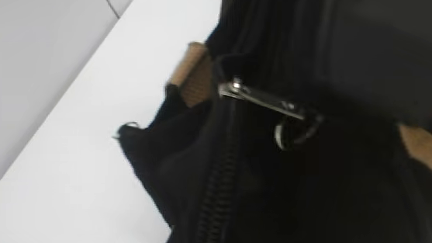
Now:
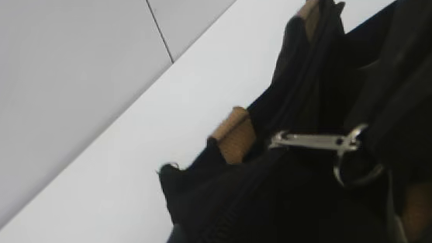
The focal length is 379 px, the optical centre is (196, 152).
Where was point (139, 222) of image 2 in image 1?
[133, 207]
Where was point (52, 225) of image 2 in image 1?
[46, 227]
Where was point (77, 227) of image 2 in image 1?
[72, 224]
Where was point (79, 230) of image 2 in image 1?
[74, 227]
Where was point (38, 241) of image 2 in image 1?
out of view
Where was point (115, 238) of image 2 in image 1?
[111, 228]
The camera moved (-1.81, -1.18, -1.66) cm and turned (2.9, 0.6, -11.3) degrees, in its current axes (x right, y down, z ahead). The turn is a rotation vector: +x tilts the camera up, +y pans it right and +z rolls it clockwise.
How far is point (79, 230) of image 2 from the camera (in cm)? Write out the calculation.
Match in image 1: (74, 227)
Lens distortion: small
Without the rotation = (74, 227) rotated by (-2.9, -0.6, 11.3) degrees = (54, 221)
Parallax in x = 54 − 79 = -25 px
Pixels from centre = 54 − 196 = -142 px
Depth = (focal length × move right − pixels from centre × move ahead) ÷ parallax = (379 × (-1.81) − (-142) × (-1.66)) ÷ (-25) = (-685.99 − 235.72) ÷ (-25) = -921.71 ÷ (-25) = 36.9 cm
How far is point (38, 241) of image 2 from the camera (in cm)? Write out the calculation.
Match in image 1: out of view, so can't triangulate
Depth ≈ 37.4 cm
